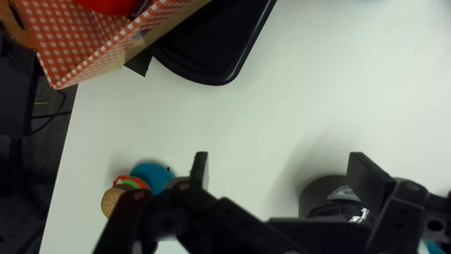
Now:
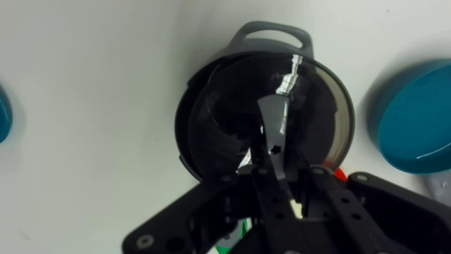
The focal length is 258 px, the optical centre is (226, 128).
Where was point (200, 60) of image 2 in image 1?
[302, 177]
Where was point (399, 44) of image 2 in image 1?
[439, 181]
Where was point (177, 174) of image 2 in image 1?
hidden
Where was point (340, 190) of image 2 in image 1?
on the gripper
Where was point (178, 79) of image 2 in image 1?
[286, 186]
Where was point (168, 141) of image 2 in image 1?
hidden
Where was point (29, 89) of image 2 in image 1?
hidden
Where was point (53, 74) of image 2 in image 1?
[210, 175]
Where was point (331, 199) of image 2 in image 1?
on the gripper
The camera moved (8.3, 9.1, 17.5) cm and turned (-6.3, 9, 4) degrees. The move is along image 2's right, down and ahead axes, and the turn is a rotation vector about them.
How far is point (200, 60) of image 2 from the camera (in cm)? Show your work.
Same point in image 1: (302, 177)
Lens distortion: small
With the camera's turn undone = (302, 177) rotated by (6.3, -9, -4) degrees = (261, 143)
Disparity in y = 143 - 60 = 83 px
Pixels from centre = 143 - 128 = 15 px
Depth = (focal length × move down - pixels from centre × move ahead) / disparity = (258 × 9.1 - 15 × 17.5) / 83 = (2347.8 - 262.5) / 83 = 2085.3 / 83 = 25.1 cm
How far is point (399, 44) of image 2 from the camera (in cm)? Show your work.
Same point in image 1: (439, 181)
Lens distortion: small
With the camera's turn undone = (439, 181) rotated by (6.3, -9, -4) degrees = (378, 136)
Disparity in y = 136 - 44 = 92 px
Pixels from centre = 136 - 128 = 8 px
Depth = (focal length × move down - pixels from centre × move ahead) / disparity = (258 × 9.1 - 8 × 17.5) / 92 = (2347.8 - 140) / 92 = 2207.8 / 92 = 24.0 cm
